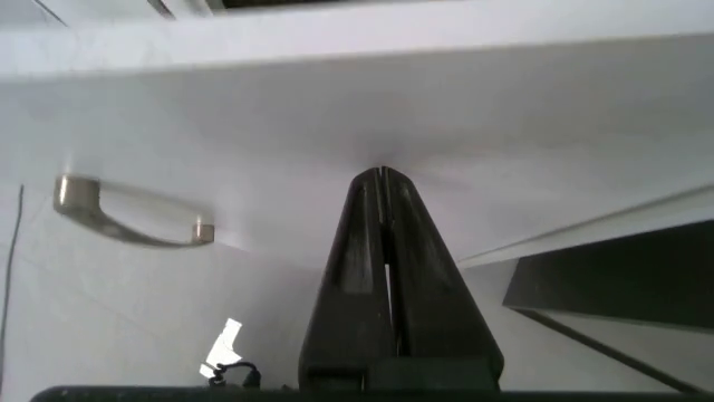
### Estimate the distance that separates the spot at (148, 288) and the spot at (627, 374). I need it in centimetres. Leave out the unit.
117.3

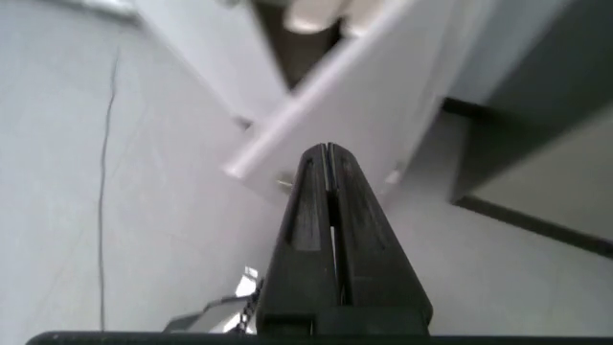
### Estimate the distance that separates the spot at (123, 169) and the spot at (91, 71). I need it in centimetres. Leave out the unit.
49.9

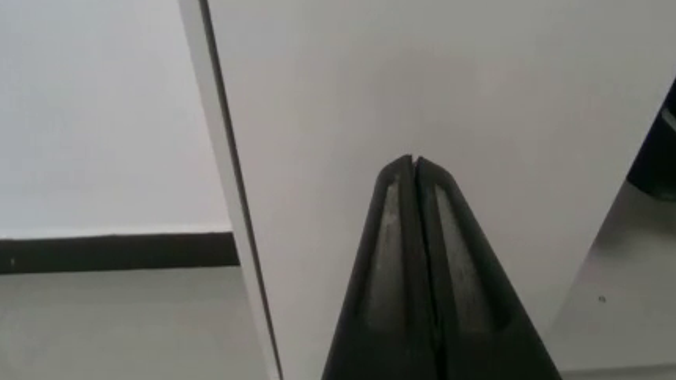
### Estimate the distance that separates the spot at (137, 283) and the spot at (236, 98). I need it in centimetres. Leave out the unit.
60.1

